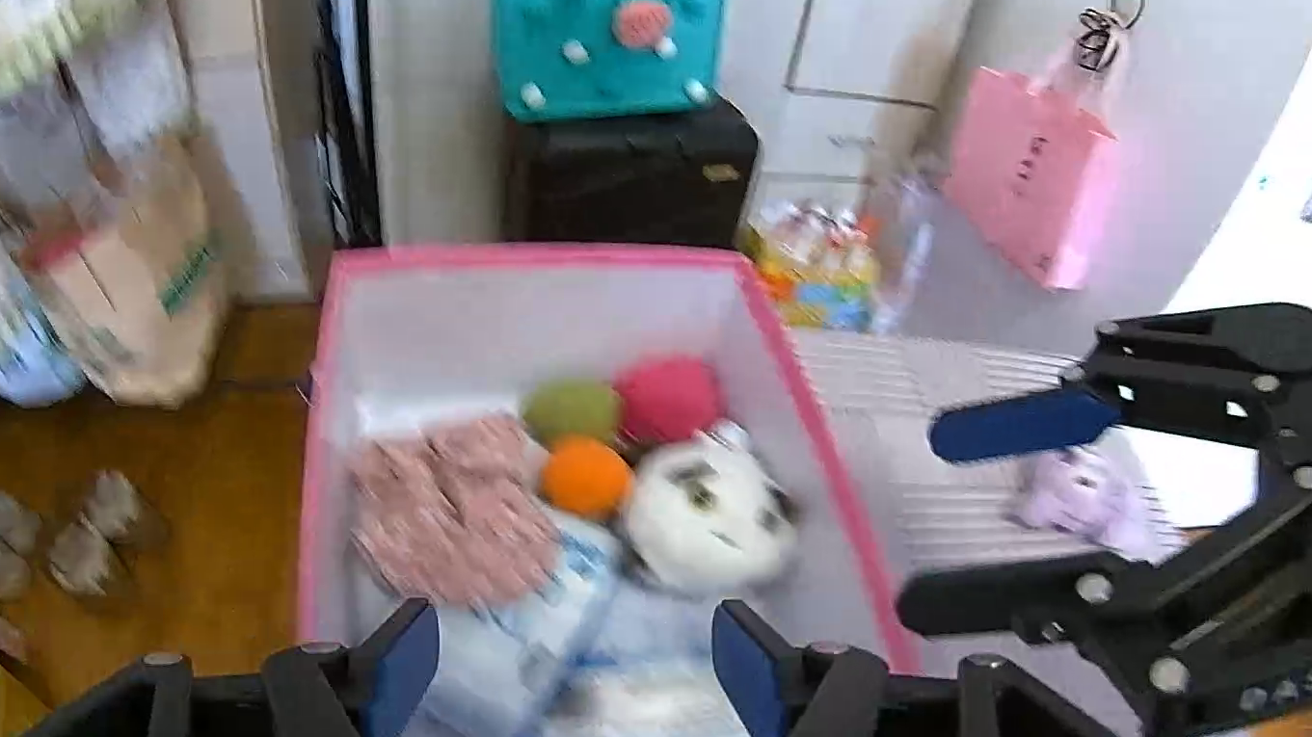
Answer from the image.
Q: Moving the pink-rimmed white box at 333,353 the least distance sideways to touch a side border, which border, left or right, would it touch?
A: left
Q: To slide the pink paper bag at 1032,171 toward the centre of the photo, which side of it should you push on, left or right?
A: right
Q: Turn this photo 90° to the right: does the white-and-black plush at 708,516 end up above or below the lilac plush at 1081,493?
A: above
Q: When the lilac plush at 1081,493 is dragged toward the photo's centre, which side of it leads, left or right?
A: left
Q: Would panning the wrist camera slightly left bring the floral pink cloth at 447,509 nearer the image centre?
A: yes
